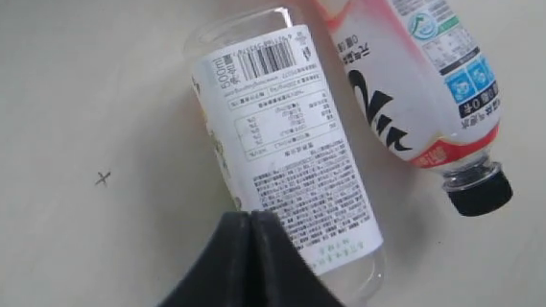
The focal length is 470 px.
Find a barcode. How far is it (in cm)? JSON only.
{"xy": [267, 59], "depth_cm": 21.5}
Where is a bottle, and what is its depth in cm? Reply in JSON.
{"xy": [420, 75], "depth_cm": 22.6}
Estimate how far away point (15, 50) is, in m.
0.258
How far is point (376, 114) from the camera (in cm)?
24.5
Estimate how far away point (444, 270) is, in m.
0.286
